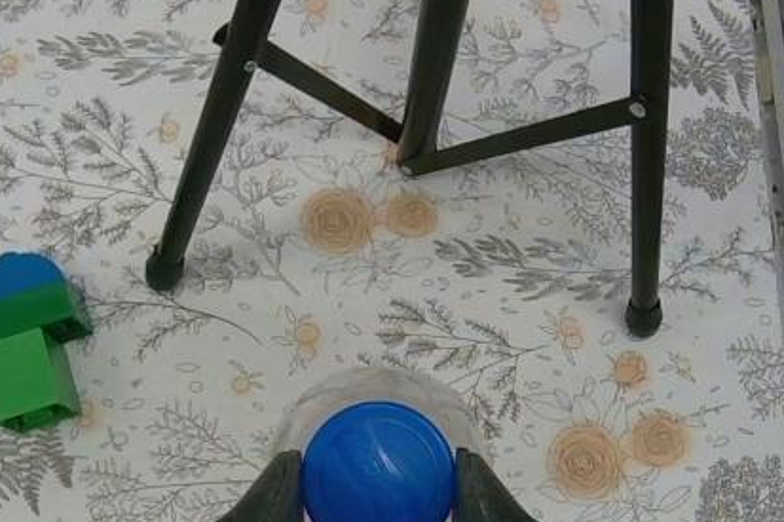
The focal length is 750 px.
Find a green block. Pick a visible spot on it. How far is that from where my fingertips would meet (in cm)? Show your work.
Where the fingertips would meet: at (382, 470), depth ≈ 14.9 cm
Green block: at (23, 367), depth ≈ 34.3 cm
Ahead = object depth - fingertip depth = 34.3 - 14.9 = 19.4 cm
Right of the fingertips ≈ -16.8 cm
Down from the fingertips ≈ -2.3 cm
Total distance = √(ahead² + right² + down²) = √(19.4² + (-16.8)² + (-2.3)²) = 25.8 cm
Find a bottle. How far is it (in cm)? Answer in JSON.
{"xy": [378, 431], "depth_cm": 13.4}
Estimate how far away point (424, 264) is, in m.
0.400
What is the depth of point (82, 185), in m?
0.400
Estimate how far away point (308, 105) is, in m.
0.420
